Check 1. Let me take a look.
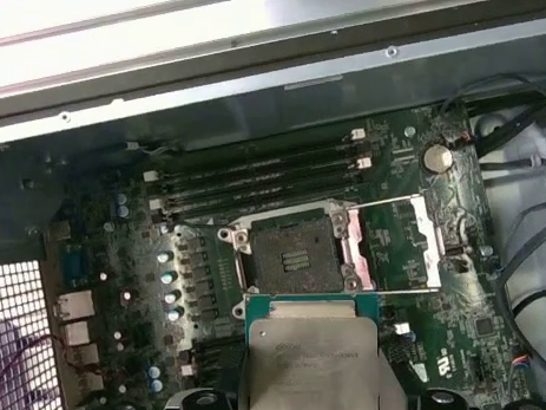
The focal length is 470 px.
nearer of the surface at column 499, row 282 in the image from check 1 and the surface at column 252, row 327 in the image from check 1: The surface at column 252, row 327 in the image from check 1.
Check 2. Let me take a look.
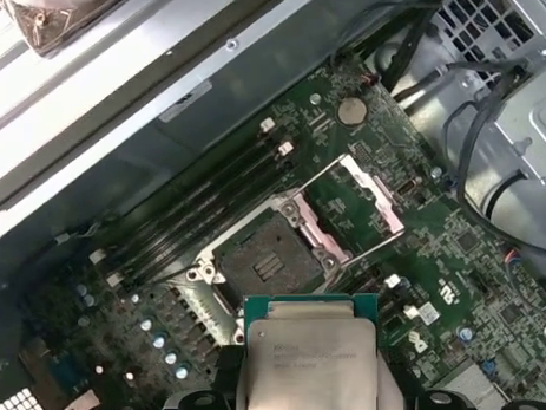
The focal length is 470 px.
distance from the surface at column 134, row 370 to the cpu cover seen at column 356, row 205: 19.4cm.
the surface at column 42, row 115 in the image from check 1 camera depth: 19.5cm.
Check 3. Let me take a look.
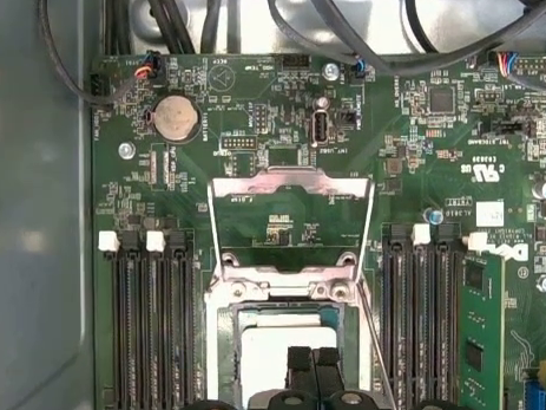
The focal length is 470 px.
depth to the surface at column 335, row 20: 16.4cm.
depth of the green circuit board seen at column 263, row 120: 21.5cm.
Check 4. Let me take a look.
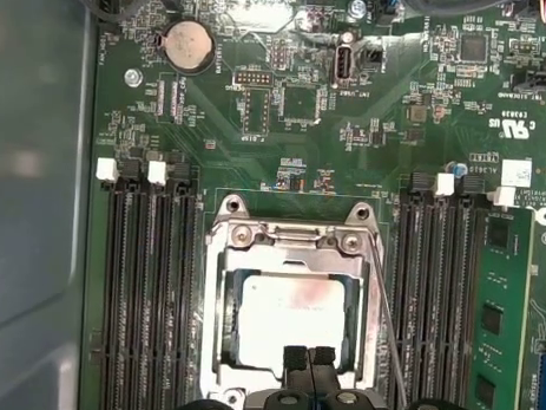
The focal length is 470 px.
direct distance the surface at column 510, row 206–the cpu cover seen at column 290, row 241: 8.9cm.
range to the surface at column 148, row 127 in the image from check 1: 26.7cm.
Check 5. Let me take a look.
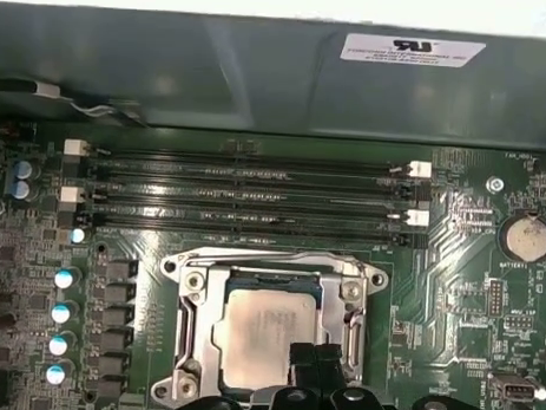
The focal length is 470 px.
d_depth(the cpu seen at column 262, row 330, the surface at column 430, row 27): 13.9cm.
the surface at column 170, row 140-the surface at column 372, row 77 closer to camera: The surface at column 372, row 77.
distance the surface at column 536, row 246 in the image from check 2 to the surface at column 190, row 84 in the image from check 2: 25.8cm.
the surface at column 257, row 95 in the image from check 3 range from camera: 21.5cm.
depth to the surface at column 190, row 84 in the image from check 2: 18.8cm.
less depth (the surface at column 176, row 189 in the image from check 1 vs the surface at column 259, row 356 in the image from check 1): The surface at column 259, row 356 in the image from check 1.
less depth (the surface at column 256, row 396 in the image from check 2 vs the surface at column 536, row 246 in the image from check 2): The surface at column 256, row 396 in the image from check 2.
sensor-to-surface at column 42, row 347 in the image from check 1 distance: 29.6cm.
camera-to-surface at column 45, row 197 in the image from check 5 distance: 21.5cm.
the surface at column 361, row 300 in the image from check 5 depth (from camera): 20.7cm.
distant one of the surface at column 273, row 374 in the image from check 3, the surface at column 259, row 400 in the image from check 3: The surface at column 273, row 374 in the image from check 3.
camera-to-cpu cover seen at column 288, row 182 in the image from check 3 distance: 20.9cm.
